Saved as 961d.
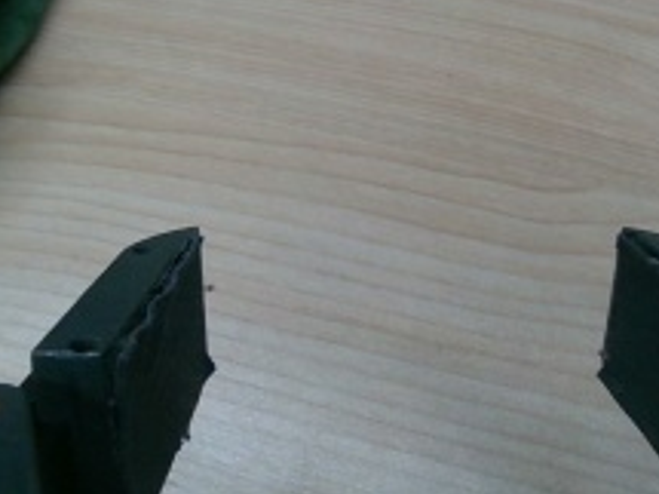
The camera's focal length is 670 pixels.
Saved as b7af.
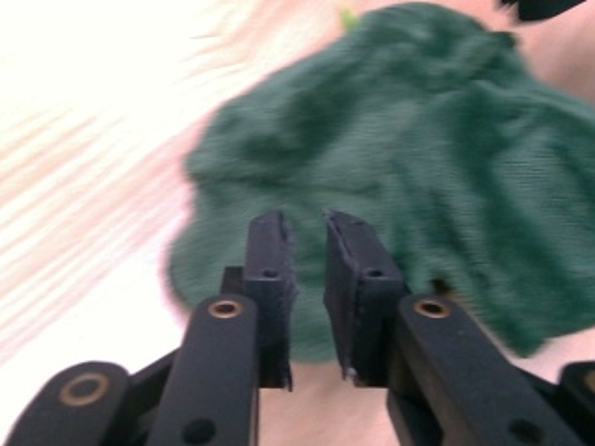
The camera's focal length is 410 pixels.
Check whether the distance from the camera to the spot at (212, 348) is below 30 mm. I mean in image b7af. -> no
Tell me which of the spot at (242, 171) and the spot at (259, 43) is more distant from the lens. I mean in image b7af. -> the spot at (259, 43)
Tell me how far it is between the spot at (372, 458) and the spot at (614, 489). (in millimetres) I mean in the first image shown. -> roughly 46 mm
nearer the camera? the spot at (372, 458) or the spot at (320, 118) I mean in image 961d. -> the spot at (372, 458)
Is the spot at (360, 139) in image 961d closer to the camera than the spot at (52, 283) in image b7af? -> no
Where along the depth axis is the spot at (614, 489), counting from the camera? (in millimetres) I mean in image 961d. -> roughly 125 mm
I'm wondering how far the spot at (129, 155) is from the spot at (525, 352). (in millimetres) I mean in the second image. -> roughly 193 mm
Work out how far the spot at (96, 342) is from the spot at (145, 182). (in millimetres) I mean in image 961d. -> roughly 119 mm
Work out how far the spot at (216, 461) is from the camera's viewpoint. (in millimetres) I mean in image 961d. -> roughly 138 mm
